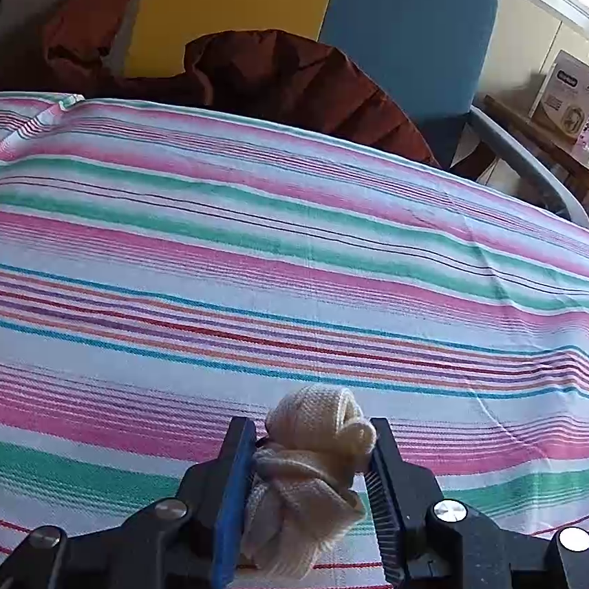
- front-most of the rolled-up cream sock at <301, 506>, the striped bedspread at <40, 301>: The rolled-up cream sock
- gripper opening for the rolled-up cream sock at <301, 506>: 0.024 m
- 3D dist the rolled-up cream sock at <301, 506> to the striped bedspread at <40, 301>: 0.123 m
